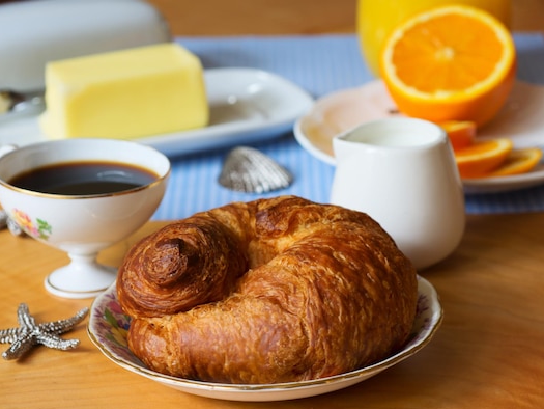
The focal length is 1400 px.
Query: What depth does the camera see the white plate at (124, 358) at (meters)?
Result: 0.598 m
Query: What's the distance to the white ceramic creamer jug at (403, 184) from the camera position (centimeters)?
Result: 70.3 cm
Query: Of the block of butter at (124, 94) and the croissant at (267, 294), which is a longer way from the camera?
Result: The block of butter
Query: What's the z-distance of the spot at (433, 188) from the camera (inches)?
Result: 27.8 in
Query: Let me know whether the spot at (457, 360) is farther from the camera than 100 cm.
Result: No
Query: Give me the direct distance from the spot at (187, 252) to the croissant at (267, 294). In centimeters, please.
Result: 3.9 cm
